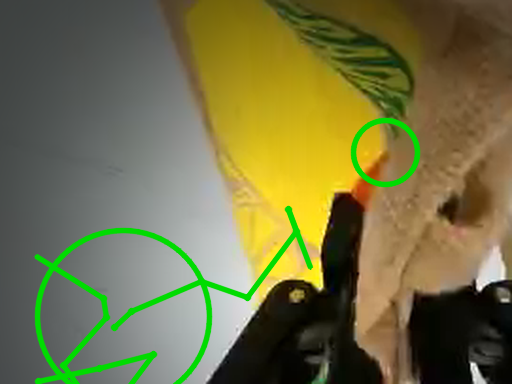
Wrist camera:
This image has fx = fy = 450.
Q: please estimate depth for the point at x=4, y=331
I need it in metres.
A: 0.532 m
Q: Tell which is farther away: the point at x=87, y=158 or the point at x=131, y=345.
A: the point at x=131, y=345
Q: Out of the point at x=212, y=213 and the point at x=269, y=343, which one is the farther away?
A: the point at x=212, y=213
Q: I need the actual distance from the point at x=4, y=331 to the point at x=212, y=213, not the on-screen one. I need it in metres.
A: 0.229 m
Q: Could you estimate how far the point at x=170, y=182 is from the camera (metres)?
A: 0.435 m
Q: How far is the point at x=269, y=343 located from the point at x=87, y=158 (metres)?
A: 0.340 m
